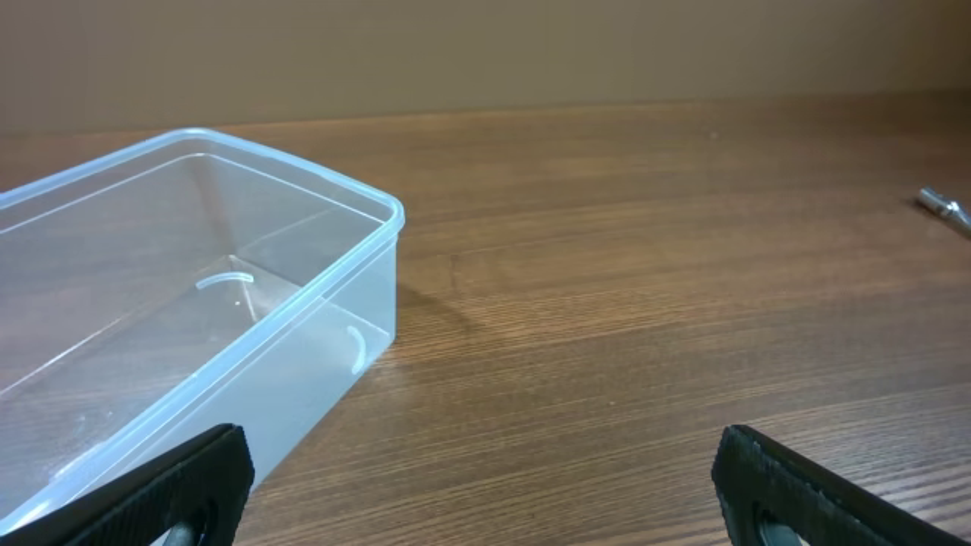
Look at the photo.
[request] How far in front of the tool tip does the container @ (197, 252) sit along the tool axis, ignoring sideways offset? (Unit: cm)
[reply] Something like 25.5 cm.
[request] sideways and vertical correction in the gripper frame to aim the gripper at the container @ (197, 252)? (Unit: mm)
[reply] Move 210 mm left and 70 mm down.
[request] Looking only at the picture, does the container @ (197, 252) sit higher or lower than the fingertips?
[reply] In the picture, the container @ (197, 252) appears higher than the fingertips.
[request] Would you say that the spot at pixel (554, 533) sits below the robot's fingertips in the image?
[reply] Yes.
